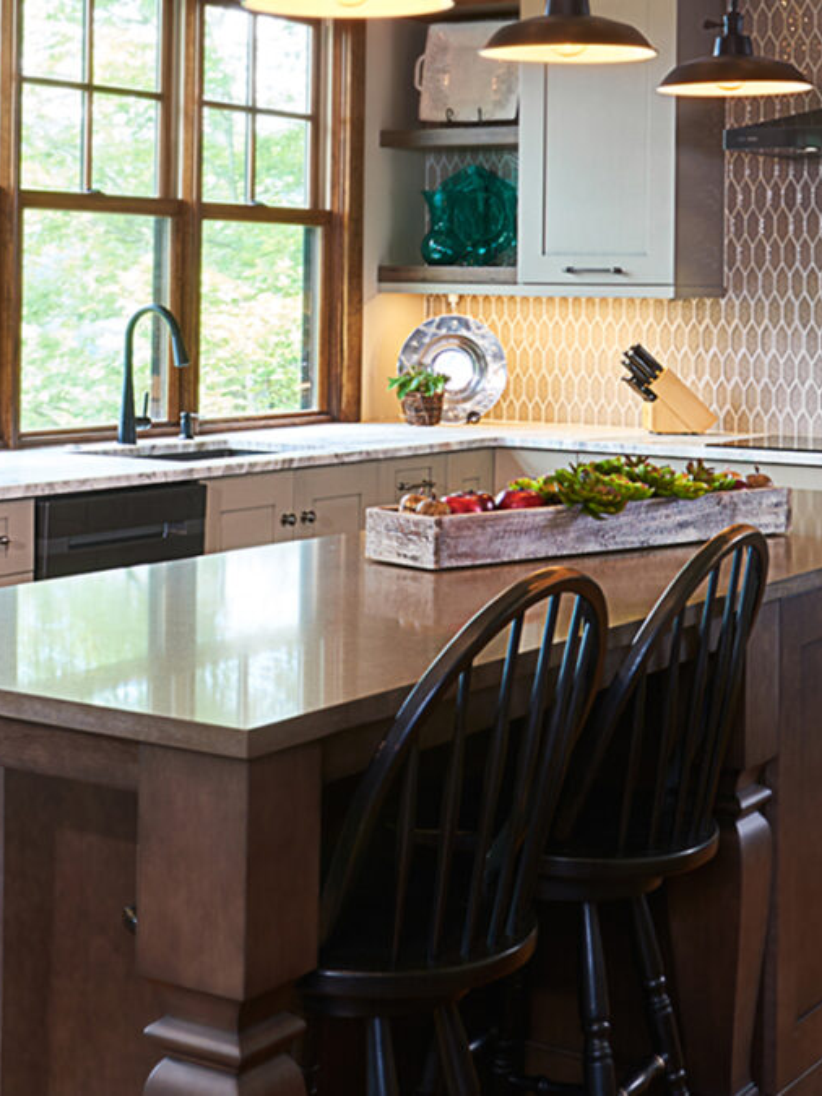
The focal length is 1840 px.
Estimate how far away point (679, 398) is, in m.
5.980
